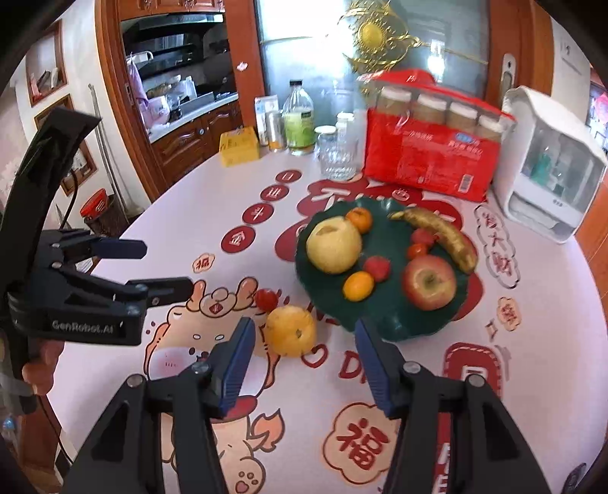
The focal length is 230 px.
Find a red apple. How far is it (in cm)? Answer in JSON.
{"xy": [429, 278], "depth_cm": 22.4}
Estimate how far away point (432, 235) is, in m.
0.295
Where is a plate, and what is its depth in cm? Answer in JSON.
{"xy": [398, 319], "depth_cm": 24.8}
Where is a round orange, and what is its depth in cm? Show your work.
Location: (360, 217)
Edges: (352, 209), (371, 228)
Apparent size = √((371 − 352)² + (228 − 209)²) = 27 px
Physical size ≈ 3.9 cm
Distance = focal length × physical size ÷ apparent size = 230 × 3.9 ÷ 27 = 33.2 cm
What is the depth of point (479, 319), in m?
0.239
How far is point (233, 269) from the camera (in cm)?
32.3
